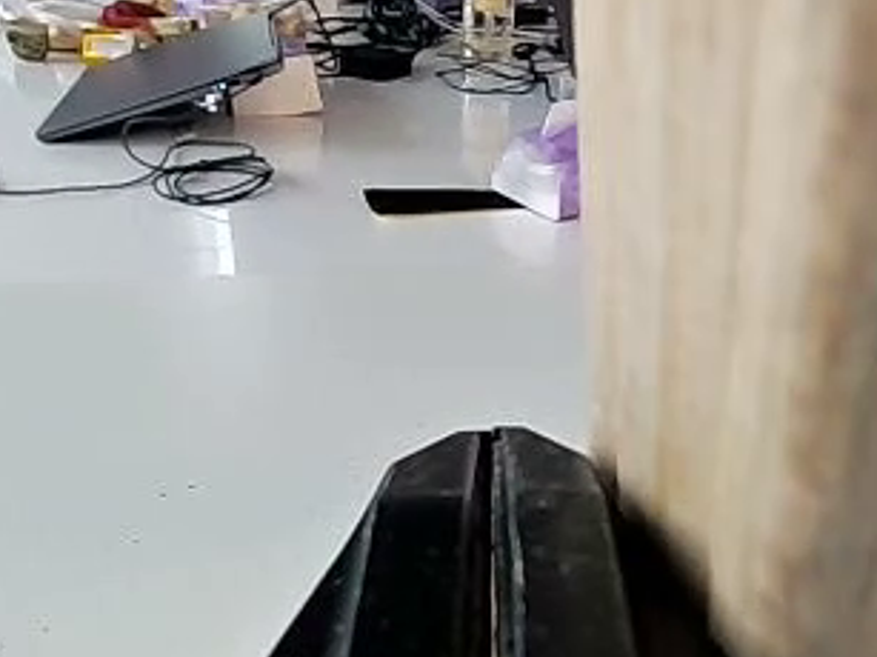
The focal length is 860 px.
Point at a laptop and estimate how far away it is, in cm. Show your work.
Pixel: (158, 84)
Edge pixels: (45, 122), (278, 45)
Size in pixels = √((278 - 45)² + (122 - 45)²) = 245 px
Actual size ≈ 23.7 cm
Depth = focal length × actual size / size in pixels = 860 × 23.7 / 245 = 83.2 cm
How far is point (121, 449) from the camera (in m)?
0.392
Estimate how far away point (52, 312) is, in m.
0.506
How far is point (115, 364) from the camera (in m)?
0.459
